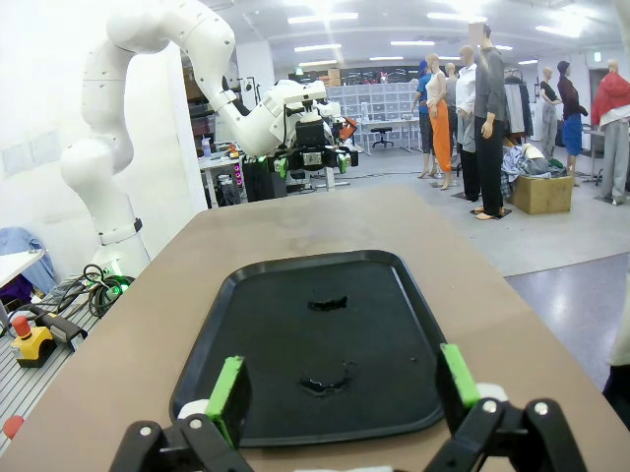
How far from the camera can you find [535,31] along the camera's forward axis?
14.102ft

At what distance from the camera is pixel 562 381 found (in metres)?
0.235

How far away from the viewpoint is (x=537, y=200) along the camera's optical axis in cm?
286.8

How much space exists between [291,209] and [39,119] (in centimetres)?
195.6

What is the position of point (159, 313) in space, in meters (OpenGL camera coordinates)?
(-0.207, -0.092, -0.468)

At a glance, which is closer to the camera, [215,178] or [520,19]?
[215,178]

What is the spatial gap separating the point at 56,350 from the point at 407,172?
4459mm

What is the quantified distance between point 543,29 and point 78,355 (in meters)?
6.694

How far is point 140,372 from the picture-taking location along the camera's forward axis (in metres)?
0.347

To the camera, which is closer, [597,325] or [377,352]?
[377,352]

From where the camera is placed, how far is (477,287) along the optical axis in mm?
398

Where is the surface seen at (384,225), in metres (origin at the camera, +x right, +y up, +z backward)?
(0.140, 0.040, -0.653)

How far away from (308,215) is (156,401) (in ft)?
1.780

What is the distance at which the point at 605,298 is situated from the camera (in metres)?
1.562

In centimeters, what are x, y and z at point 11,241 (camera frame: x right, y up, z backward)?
(-199.6, 4.0, -182.1)

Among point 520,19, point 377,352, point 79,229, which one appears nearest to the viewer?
point 377,352

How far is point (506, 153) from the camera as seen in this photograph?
3.316 meters

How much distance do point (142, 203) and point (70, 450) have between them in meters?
1.854

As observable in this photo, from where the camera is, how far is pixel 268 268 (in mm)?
534

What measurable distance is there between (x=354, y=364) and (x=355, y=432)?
8.2cm

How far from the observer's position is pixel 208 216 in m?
0.920

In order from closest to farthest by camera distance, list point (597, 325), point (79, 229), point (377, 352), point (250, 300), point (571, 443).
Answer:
point (571, 443) → point (377, 352) → point (250, 300) → point (597, 325) → point (79, 229)
